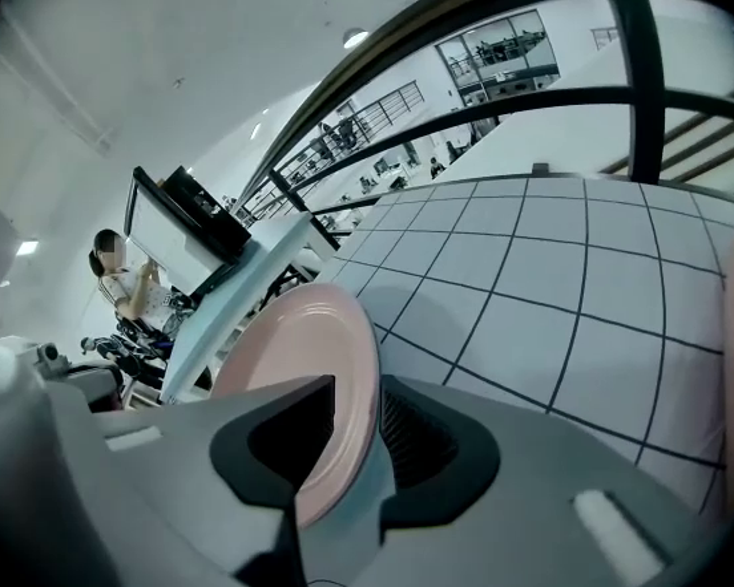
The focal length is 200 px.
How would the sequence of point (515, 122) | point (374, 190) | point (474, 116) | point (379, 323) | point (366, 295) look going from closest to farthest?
point (379, 323) → point (366, 295) → point (474, 116) → point (515, 122) → point (374, 190)

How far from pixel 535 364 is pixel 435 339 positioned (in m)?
0.074

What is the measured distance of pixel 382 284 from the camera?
0.228 m

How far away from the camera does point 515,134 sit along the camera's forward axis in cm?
112.6

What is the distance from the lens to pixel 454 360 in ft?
0.456

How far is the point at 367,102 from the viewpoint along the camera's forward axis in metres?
3.920

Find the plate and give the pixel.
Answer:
(303,335)

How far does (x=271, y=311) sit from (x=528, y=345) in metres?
0.248

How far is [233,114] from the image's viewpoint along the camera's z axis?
226.7cm

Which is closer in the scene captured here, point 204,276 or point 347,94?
point 347,94

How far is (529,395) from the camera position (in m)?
0.098

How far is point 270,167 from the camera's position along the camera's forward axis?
86.8 cm

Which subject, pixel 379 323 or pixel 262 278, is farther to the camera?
pixel 262 278

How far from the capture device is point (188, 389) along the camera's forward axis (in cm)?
49.0

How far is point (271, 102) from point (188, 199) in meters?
3.998

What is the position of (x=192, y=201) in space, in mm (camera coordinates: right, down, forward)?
(-762, -393, 642)

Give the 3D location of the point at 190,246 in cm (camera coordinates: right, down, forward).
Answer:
(-55.3, -14.0, 49.0)

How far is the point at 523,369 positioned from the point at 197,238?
77.1 cm
